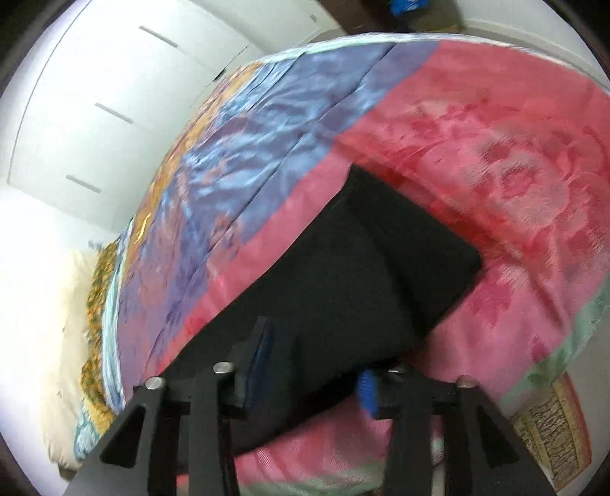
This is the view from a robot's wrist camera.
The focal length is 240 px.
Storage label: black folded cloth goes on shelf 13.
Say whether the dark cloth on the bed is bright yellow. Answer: No, it is black.
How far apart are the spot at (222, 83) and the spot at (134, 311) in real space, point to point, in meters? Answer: 1.240
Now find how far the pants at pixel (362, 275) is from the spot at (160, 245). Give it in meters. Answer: 0.547
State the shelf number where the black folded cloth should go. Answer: The black folded cloth should go on shelf 13.
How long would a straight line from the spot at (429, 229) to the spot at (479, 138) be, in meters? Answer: 0.072
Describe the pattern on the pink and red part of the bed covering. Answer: It has a floral pattern in shades of red and pink.
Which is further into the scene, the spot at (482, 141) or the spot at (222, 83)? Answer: spot at (222, 83)
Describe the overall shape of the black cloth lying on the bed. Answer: It is a long, roughly rectangular strip with its far end folded over.
